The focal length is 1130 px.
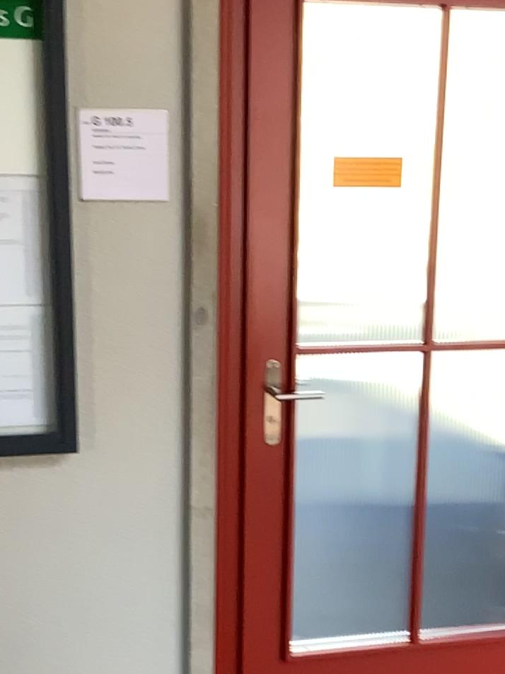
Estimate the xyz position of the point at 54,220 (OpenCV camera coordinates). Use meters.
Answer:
(-0.47, -0.28, 2.74)

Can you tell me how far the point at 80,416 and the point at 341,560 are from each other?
2.79 ft

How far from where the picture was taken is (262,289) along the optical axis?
2.94 meters

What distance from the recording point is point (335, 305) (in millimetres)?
2998

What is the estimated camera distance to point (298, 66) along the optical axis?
9.45ft

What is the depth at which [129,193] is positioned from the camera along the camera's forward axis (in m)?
2.78

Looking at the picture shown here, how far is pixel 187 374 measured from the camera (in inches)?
113

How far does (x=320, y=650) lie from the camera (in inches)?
124

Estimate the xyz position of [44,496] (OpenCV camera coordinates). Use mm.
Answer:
(-528, 404, 2860)

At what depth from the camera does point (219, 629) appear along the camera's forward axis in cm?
303

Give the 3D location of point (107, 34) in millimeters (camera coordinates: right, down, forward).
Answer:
(-338, -705, 2706)

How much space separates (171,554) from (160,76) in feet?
3.97

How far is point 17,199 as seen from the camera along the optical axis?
2.72 meters

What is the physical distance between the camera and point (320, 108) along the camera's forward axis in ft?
9.56
